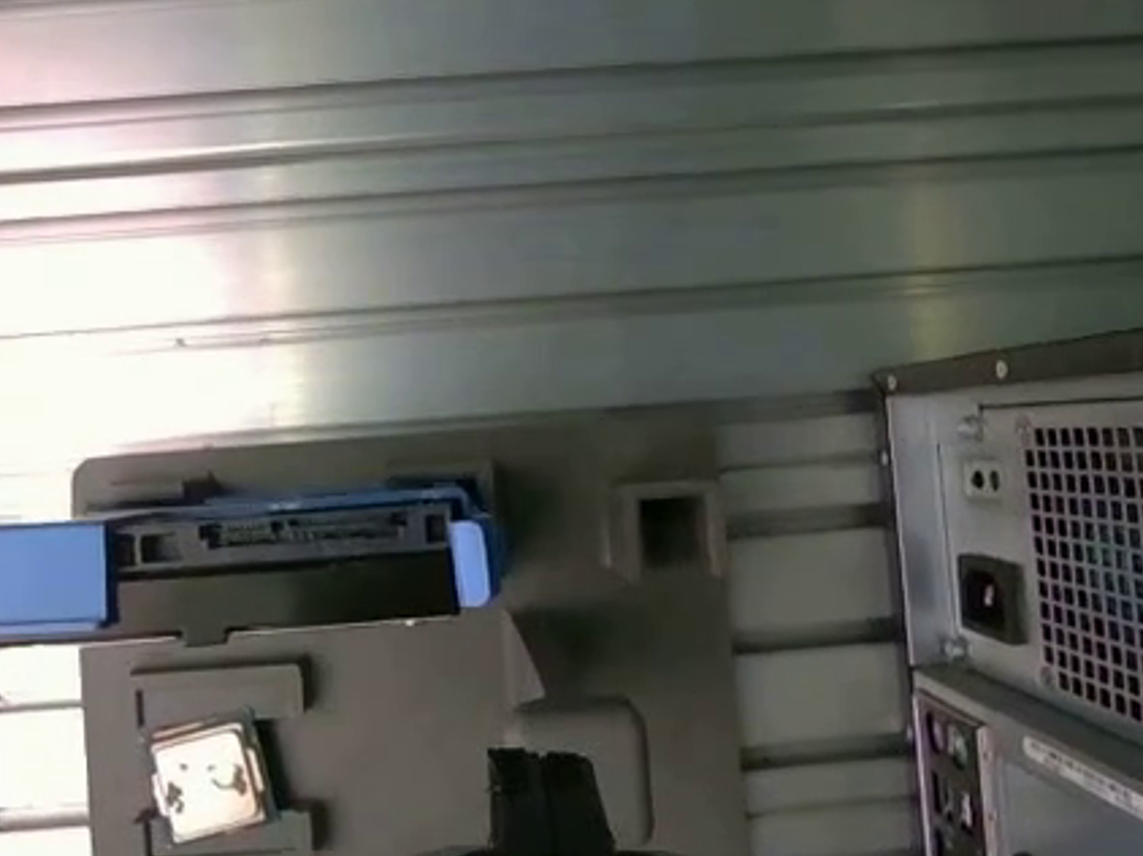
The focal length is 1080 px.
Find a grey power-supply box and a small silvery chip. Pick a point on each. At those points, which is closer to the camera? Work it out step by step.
Grey power-supply box: pixel (1117, 507), depth ≈ 26.7 cm
Small silvery chip: pixel (209, 778), depth ≈ 34.1 cm
Depths: 26.7 < 34.1
Closer to the camera: grey power-supply box
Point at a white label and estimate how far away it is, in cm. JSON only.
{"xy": [1046, 754], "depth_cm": 27.8}
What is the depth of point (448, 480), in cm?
34.0
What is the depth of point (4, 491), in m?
0.363
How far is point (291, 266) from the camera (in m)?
0.369
